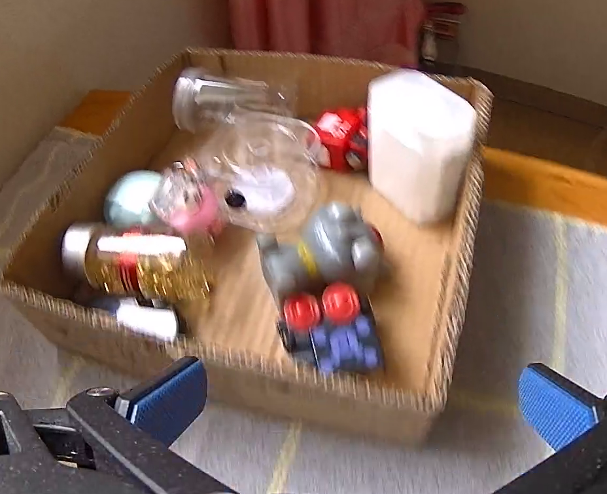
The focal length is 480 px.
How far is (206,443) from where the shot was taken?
26.0 cm

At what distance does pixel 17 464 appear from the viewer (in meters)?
0.058

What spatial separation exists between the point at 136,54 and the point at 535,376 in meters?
0.586

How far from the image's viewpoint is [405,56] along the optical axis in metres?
0.975

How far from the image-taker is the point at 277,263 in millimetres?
264

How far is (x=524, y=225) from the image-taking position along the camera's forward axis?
33.4cm

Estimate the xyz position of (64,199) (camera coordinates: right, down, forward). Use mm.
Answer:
(-156, -30, 289)

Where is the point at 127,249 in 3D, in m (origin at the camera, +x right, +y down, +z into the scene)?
(-0.103, 0.001, 0.273)

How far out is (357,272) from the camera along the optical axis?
0.872 feet

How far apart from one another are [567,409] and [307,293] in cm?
18.2

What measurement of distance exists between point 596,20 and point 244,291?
1201 millimetres

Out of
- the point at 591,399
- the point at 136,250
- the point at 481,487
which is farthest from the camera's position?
the point at 136,250

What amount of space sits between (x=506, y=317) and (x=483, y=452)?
91mm

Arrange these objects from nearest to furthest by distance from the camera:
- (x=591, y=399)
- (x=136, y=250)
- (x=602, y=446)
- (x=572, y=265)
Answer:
(x=602, y=446)
(x=591, y=399)
(x=136, y=250)
(x=572, y=265)

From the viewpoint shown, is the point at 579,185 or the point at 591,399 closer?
the point at 591,399

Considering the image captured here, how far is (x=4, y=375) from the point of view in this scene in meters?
0.288

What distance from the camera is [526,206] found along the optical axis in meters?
0.345

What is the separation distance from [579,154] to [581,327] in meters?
1.034

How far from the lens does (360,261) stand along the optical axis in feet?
0.867

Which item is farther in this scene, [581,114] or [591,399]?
[581,114]

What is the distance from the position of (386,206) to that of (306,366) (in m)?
0.136

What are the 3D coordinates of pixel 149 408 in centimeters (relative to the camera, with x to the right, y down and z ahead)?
(-3.5, 3.5, 10.0)
